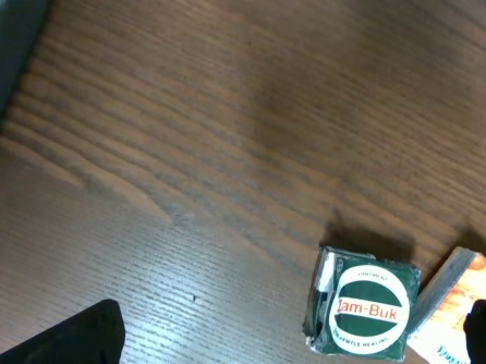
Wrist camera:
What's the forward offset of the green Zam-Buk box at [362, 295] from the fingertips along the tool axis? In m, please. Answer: 0.095
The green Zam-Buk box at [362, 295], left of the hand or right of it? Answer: right
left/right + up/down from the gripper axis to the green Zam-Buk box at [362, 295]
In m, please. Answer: 0.044 right, then 0.076 down
